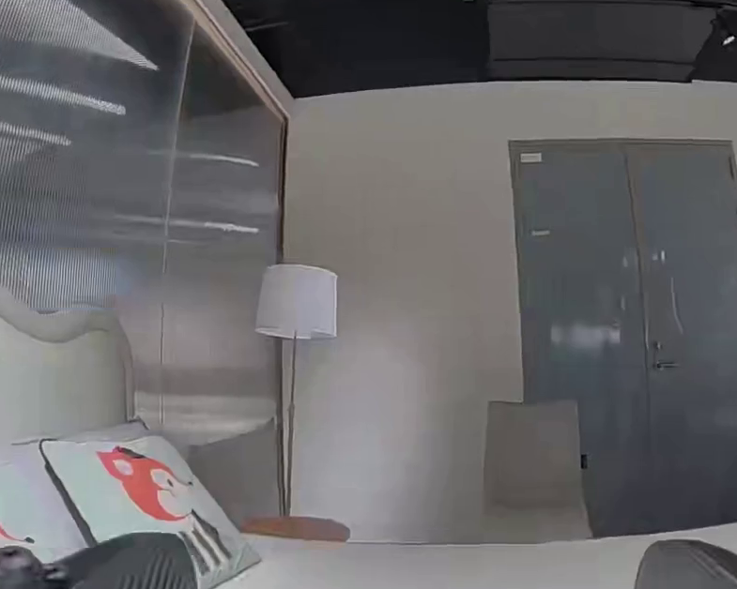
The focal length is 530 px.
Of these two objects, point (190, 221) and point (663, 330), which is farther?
point (663, 330)

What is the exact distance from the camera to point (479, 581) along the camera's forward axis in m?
1.006

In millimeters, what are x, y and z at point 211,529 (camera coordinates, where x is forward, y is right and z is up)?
(1071, -352, -511)

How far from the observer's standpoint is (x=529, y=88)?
3.055m

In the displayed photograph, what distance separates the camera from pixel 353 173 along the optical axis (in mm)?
3194

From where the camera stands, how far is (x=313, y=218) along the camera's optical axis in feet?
10.477

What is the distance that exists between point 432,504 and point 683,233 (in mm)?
2124

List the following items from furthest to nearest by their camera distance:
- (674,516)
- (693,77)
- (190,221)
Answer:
(693,77) > (674,516) > (190,221)

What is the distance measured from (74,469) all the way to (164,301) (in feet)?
3.488

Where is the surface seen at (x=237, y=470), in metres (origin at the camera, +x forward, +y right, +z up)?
(2.348, -0.614, -0.809)

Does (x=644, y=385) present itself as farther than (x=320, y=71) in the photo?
No

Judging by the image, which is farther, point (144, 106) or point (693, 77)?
point (693, 77)

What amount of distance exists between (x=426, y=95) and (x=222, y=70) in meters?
1.311

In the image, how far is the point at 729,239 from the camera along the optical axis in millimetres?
2656

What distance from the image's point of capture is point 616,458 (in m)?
2.621

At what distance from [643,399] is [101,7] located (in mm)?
3102

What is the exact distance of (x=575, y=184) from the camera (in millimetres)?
2905

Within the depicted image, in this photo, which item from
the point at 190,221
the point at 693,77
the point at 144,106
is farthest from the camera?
the point at 693,77

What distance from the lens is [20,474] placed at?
0.760m

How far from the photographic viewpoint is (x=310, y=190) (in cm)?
323.0

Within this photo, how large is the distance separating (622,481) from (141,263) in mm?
2602

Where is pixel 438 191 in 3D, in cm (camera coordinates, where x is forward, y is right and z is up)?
(306.0, 40.6, 60.3)

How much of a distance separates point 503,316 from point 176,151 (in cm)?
187.0
